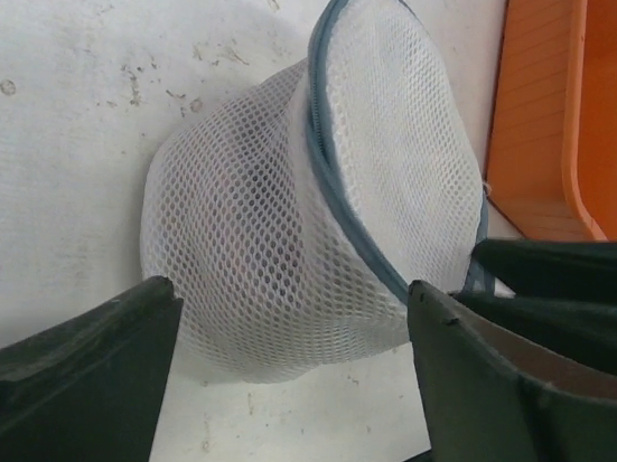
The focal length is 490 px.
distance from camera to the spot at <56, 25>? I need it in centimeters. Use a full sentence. The spot at <56, 25> lies at roughly 23.1 centimeters from the camera.
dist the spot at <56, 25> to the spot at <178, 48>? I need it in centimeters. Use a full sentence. distance from the spot at <56, 25> to the spot at <178, 48> is roughly 6.7 centimeters
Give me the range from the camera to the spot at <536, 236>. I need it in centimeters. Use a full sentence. Measured from the camera, the spot at <536, 236> is 60.2 centimeters away.
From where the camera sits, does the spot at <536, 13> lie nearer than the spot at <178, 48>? nope
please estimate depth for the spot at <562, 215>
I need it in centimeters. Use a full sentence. The photo places the spot at <562, 215> at a depth of 49.8 centimeters.
